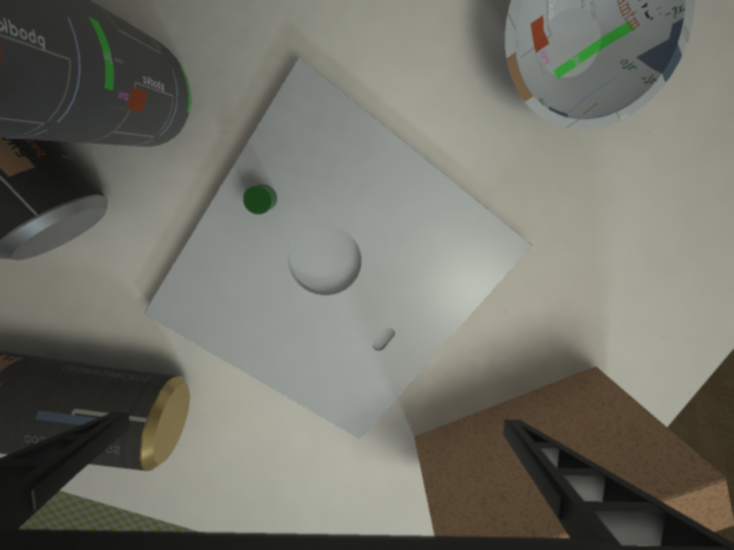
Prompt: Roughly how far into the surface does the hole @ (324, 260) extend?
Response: 6mm

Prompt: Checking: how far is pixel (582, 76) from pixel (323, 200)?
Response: 148mm

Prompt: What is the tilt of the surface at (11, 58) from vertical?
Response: 0 degrees

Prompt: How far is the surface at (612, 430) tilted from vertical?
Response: 0 degrees

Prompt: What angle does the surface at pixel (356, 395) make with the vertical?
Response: 90 degrees

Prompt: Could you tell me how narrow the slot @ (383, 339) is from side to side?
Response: 8mm

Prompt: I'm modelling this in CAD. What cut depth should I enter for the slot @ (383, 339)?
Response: 3mm

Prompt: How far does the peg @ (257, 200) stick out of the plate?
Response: 14mm

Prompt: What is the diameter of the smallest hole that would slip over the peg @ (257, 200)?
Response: 14mm

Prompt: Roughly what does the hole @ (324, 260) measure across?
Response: 42mm

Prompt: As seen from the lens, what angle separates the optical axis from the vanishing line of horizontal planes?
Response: 72 degrees

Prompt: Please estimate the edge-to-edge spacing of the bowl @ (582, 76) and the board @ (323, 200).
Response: 48mm

